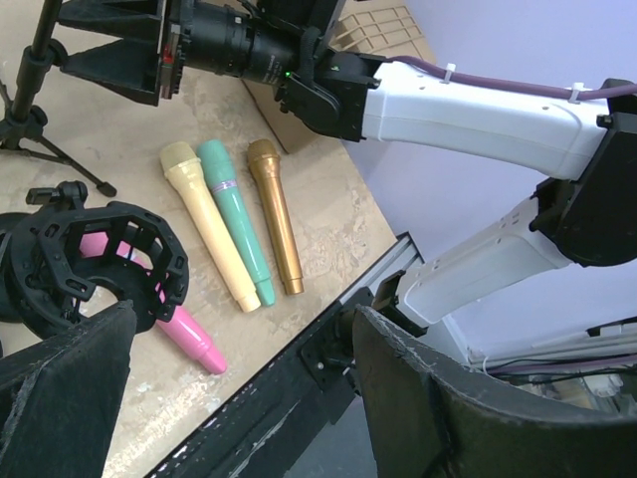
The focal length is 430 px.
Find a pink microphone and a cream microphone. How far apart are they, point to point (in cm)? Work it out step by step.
Pink microphone: pixel (182, 329), depth ≈ 46.8 cm
Cream microphone: pixel (180, 161), depth ≈ 52.8 cm
Offset across the image ≈ 19.5 cm
Depth offset = 52.8 − 46.8 = 6.0 cm
Total distance = √(offset across the image² + depth offset²) = √(19.5² + 6.0²) = 20.4 cm
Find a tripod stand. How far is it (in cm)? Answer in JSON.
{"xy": [22, 124], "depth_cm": 39.5}
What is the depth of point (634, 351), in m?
0.65
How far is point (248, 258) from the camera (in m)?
0.56
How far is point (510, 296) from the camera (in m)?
0.79
